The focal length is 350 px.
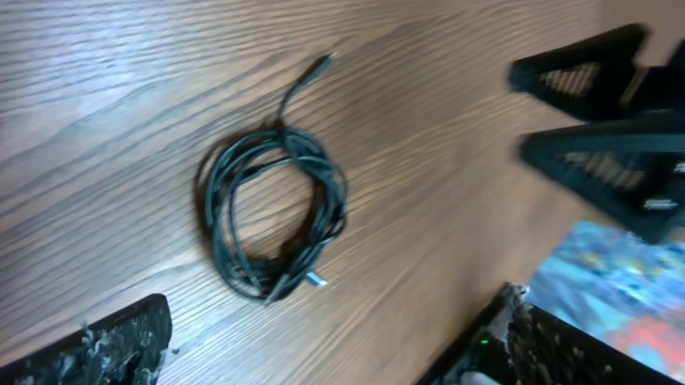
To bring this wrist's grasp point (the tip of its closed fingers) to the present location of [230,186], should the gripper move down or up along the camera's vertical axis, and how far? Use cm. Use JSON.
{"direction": "up", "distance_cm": 3.8}

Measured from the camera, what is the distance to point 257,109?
10.96 inches

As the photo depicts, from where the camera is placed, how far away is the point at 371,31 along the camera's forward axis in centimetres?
33.7

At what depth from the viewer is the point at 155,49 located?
0.226 meters

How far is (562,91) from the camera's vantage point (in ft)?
0.781

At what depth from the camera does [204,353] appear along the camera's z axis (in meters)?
0.290

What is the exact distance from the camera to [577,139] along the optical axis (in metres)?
0.156

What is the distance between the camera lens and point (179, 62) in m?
0.236

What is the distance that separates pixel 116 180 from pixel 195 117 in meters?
0.067

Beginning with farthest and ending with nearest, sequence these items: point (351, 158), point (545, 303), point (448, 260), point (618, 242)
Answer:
point (545, 303), point (618, 242), point (448, 260), point (351, 158)

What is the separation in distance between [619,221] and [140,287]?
296mm

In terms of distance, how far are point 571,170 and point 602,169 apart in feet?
0.042

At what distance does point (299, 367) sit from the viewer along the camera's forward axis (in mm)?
363

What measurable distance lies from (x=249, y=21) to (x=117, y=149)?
0.433ft

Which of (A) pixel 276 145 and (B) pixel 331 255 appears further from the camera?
(B) pixel 331 255

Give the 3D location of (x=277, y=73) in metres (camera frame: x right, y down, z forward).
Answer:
(-0.054, -0.098, 0.283)

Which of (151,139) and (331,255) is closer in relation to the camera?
(151,139)

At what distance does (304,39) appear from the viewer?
0.293 m

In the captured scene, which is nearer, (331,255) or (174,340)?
(174,340)

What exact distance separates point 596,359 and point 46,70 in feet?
0.887

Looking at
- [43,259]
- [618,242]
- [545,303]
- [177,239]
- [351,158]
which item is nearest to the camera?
[43,259]

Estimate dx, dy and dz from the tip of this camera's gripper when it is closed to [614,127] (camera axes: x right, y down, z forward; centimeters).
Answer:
(12.0, -6.2, 5.6)

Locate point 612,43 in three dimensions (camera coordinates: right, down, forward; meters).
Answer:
(0.167, -0.093, 0.214)

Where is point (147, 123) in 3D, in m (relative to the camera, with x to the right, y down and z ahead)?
(-0.131, -0.046, 0.231)

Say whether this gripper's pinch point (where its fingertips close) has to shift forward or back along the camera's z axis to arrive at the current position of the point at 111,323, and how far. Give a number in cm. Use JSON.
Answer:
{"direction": "back", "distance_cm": 2.2}

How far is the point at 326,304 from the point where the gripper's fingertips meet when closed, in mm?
288

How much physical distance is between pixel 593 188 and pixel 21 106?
0.994ft
